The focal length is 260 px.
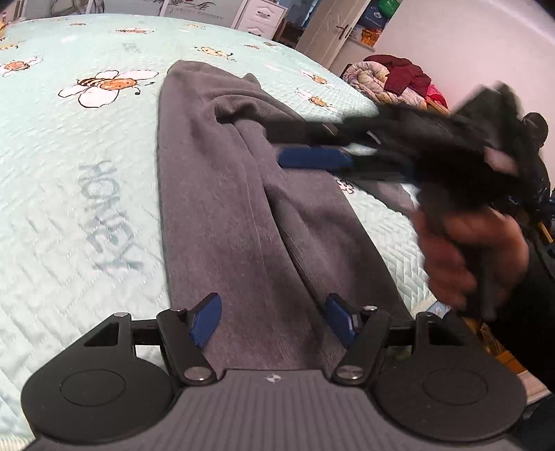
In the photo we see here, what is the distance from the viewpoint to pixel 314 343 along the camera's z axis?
16.0 centimetres

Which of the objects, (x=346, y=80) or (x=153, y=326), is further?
(x=346, y=80)

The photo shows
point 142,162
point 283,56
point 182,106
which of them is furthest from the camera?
point 283,56

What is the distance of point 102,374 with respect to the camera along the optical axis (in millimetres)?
54

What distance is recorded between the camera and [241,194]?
227 millimetres

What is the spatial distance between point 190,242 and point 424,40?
9.029ft

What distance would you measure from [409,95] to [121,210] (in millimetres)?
1803

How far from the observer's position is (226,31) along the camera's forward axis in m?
1.04

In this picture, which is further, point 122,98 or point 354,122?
point 122,98

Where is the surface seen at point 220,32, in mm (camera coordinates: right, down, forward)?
(-269, -1019, 959)

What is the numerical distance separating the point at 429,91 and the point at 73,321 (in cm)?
214.1

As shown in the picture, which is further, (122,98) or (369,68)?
(369,68)

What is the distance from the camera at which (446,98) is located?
5.277 ft

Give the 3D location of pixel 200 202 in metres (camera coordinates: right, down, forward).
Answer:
(-0.062, -0.031, 0.209)

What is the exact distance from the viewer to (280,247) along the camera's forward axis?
19.7 centimetres

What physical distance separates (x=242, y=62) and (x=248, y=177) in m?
0.66

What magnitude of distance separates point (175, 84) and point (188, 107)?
7.7 cm

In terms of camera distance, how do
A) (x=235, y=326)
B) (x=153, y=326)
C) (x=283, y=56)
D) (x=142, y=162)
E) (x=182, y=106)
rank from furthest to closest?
(x=283, y=56), (x=182, y=106), (x=142, y=162), (x=235, y=326), (x=153, y=326)

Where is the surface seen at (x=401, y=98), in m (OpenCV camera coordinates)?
(0.834, -0.931, 1.382)

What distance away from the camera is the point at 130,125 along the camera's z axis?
10.14 inches

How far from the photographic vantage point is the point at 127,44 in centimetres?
46.8

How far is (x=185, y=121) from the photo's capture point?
0.888 ft

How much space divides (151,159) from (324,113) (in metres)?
0.51
